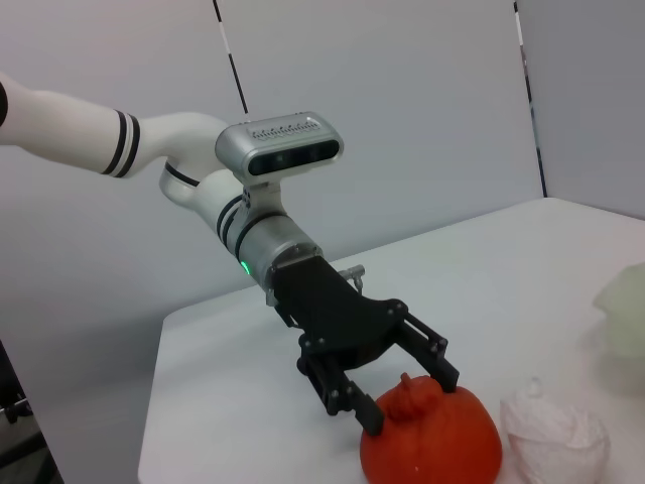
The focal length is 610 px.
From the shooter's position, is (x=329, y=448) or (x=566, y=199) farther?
(x=566, y=199)

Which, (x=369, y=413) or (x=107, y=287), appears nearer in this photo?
(x=369, y=413)

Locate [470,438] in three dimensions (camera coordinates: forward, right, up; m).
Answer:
(0.371, 0.085, -0.117)

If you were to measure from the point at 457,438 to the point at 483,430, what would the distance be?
0.021m

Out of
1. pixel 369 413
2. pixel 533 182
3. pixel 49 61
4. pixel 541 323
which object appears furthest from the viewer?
pixel 533 182

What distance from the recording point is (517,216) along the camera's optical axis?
0.885 m

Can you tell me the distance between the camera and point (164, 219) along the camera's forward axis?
0.841 m

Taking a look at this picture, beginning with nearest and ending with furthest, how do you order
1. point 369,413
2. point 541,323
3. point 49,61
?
point 369,413 < point 541,323 < point 49,61

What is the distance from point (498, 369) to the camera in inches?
19.61

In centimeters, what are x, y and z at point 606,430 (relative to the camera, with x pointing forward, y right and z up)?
(38.2, 17.2, -11.6)

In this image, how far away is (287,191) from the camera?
2.834 feet

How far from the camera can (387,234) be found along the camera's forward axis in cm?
90.9

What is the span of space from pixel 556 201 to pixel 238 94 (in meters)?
0.486

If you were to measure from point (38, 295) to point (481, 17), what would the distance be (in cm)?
71.1

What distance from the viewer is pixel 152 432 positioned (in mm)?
545

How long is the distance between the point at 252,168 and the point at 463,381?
238 millimetres

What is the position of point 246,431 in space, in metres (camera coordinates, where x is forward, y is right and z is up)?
(0.504, -0.068, -0.154)

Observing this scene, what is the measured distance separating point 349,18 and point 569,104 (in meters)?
0.311

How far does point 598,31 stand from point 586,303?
1.099 feet

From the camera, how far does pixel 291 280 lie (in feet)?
1.493

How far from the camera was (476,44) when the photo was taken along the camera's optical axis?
854mm

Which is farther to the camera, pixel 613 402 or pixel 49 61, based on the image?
pixel 49 61

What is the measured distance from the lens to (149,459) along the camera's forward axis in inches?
19.79
